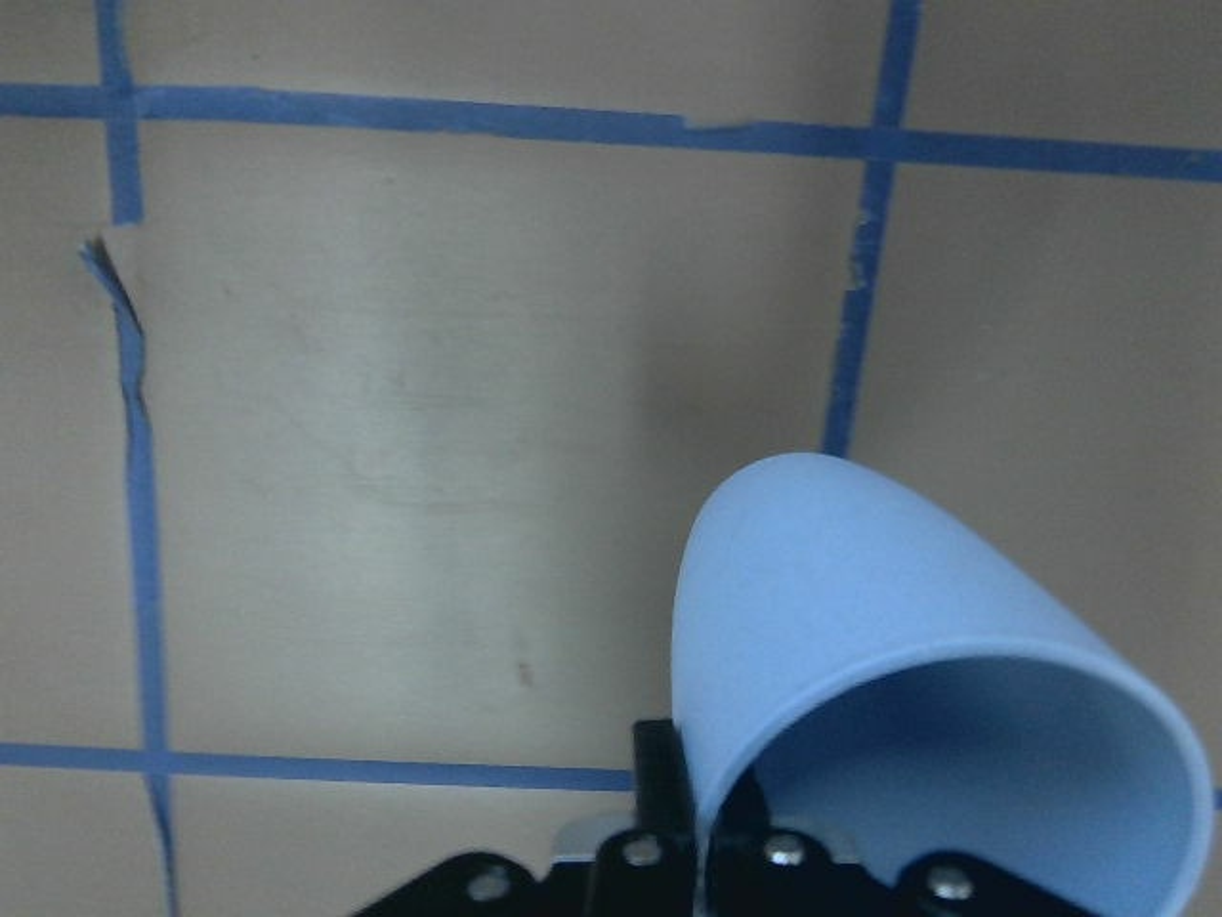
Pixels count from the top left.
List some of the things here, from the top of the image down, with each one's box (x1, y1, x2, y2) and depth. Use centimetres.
blue tape: [821, 0, 920, 457], 27.5 cm
blue tape: [95, 0, 143, 225], 27.2 cm
blue tape: [0, 82, 105, 118], 27.3 cm
blue tape: [137, 86, 869, 159], 27.5 cm
blue tape: [869, 130, 1222, 183], 28.4 cm
blue tape: [82, 241, 179, 917], 30.8 cm
blue tape: [0, 743, 149, 774], 33.8 cm
blue tape: [172, 753, 632, 791], 34.5 cm

